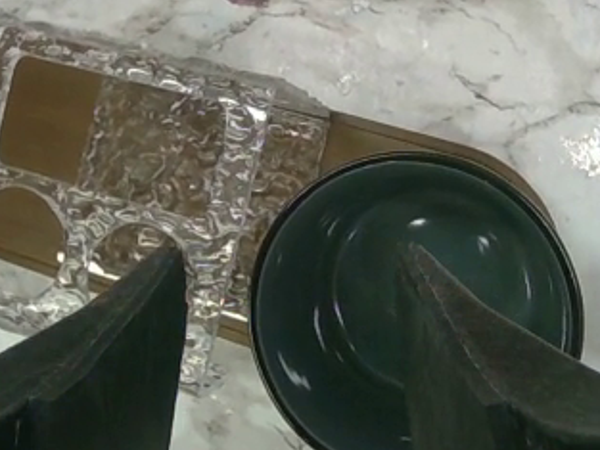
**What distance is the point at [29, 374] from the camera at?
a) 247mm
b) 52mm
c) 147mm
d) 87mm**
d

**What distance is the point at [388, 280] from the camera at?
a) 290mm
b) 1393mm
c) 635mm**
a

**What distance is the point at [169, 98] from the camera at?
a) 161mm
b) 226mm**
b

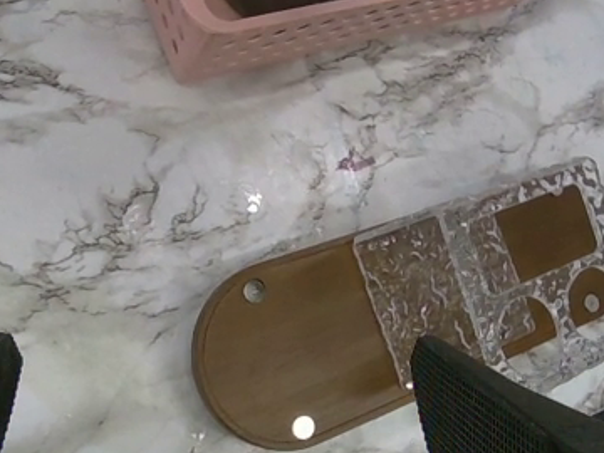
**What distance is the point at [532, 19] from the camera at?
a) 506mm
b) 293mm**
a

**What distance is the point at [202, 262] from the camera at?
a) 595mm
b) 364mm
c) 973mm
d) 223mm**
b

**What distance is the point at [178, 37] from the camera at?
a) 341mm
b) 706mm**
a

